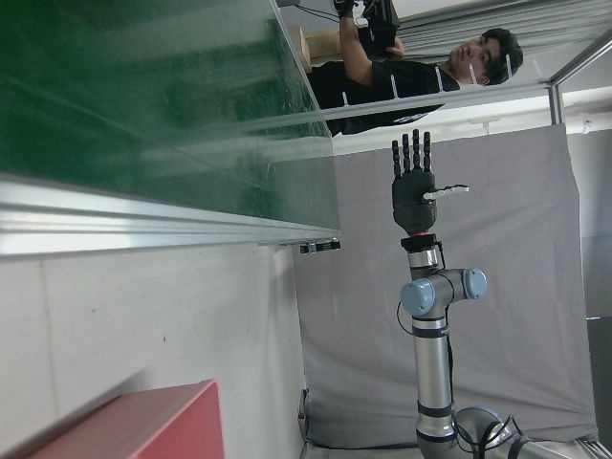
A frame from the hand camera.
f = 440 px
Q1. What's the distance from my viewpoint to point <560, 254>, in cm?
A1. Approximately 141.0 cm

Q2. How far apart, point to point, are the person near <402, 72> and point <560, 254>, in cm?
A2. Approximately 90.8 cm

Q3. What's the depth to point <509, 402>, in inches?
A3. Approximately 56.0 in

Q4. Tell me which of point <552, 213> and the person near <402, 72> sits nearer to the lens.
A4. Point <552, 213>

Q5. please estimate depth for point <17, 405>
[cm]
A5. Approximately 34.5 cm

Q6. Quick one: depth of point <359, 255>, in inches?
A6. Approximately 59.2 in

